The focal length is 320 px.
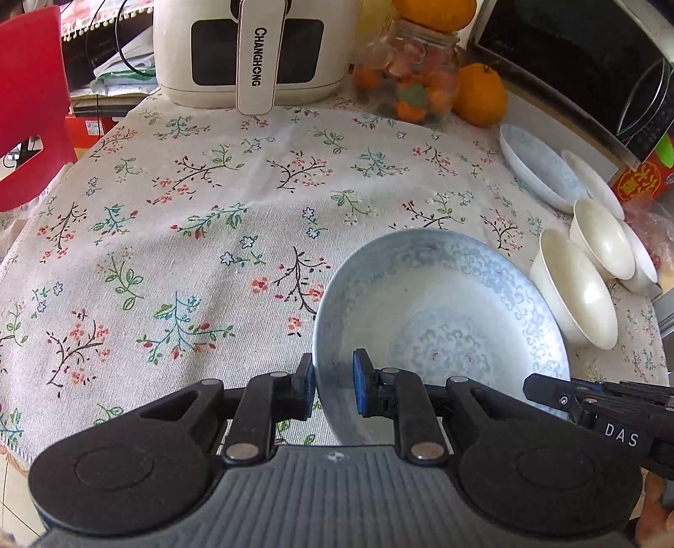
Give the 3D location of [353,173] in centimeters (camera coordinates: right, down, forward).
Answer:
(1.6, -9.2, 24.5)

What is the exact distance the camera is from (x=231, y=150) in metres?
0.230

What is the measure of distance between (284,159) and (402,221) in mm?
106

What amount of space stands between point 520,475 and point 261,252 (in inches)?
6.83

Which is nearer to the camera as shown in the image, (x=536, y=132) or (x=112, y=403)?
(x=112, y=403)

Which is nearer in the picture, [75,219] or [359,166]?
[75,219]

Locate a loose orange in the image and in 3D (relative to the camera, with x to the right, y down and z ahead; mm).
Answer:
(480, 97), at (194, -250, 328)

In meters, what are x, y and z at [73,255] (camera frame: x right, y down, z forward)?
(-0.174, -0.021, 0.155)

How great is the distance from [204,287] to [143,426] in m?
0.115

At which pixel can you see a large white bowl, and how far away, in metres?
[573, 287], 0.217 metres

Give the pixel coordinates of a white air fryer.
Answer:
[253,51]

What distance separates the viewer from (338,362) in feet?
0.481

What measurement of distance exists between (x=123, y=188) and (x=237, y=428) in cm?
21.7

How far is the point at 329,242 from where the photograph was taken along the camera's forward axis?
202 mm

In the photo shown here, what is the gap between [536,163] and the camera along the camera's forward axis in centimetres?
36.1

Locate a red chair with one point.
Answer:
(25,106)

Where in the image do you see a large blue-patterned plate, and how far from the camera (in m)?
[442, 321], 0.181 m

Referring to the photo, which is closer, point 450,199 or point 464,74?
point 450,199

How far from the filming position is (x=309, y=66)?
247 mm

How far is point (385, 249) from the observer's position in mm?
174

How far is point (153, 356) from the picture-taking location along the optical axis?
141mm

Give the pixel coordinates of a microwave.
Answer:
[590, 63]

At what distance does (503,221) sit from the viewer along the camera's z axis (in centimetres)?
25.6
